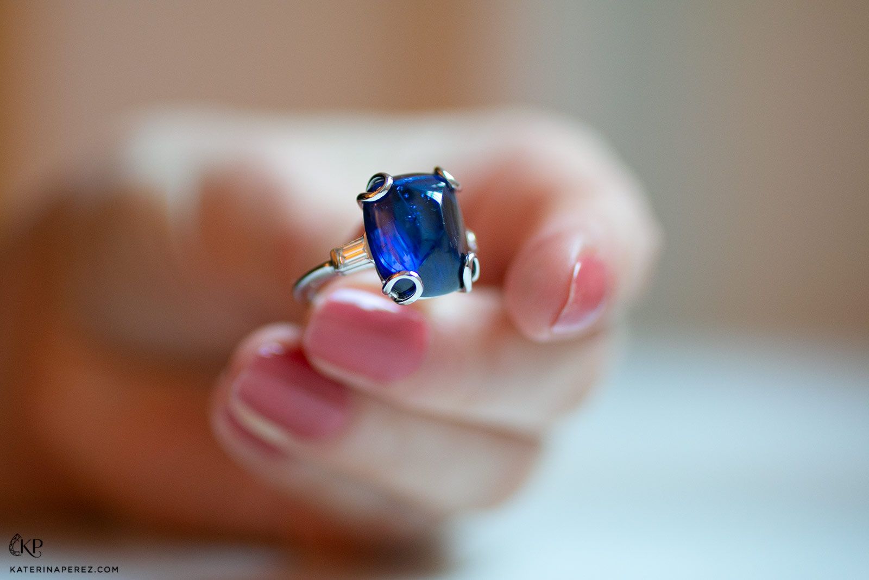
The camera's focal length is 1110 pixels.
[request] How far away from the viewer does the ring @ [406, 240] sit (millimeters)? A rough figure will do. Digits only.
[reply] 121
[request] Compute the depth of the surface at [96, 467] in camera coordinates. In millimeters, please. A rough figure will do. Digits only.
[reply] 180
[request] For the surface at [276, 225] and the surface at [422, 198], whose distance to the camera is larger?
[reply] surface at [276, 225]
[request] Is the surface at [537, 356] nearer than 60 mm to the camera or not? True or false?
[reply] false
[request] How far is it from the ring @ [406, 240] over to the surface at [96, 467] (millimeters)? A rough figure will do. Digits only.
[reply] 86
